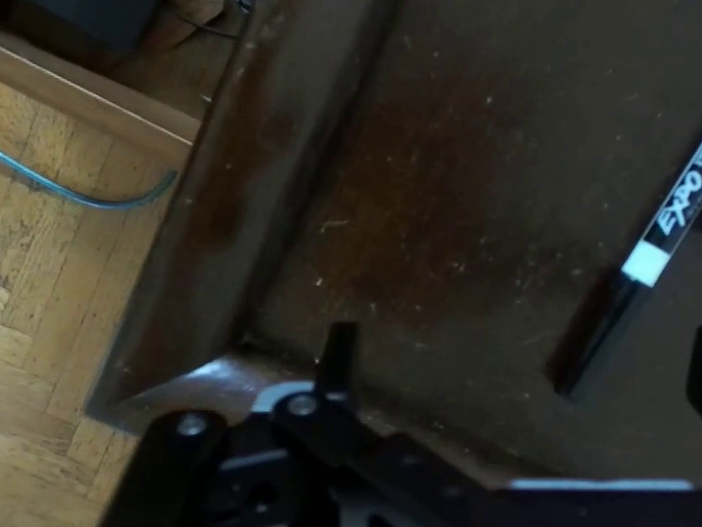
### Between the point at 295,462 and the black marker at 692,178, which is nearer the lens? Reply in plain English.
The point at 295,462, it seems.

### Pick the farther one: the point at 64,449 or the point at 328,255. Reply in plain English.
My answer is the point at 64,449.

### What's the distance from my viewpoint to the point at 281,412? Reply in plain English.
0.114 m.

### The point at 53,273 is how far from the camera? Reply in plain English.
It's 0.920 m away.

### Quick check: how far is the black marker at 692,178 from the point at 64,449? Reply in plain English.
Around 1.012 m, point to point.

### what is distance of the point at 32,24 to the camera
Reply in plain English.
It's roughly 0.288 m from the lens.

